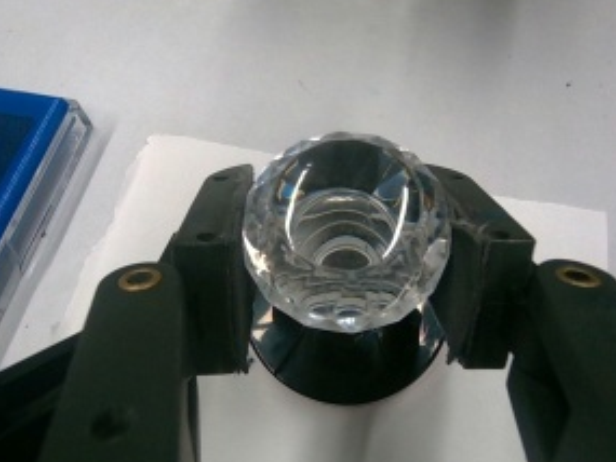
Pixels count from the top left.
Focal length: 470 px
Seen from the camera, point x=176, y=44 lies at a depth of 7 inches.
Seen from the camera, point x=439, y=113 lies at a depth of 6 inches.
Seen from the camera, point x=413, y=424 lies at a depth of 5 inches.
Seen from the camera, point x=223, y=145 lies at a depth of 6 inches.
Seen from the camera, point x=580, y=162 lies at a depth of 6 inches.
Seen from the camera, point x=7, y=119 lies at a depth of 6 inches.
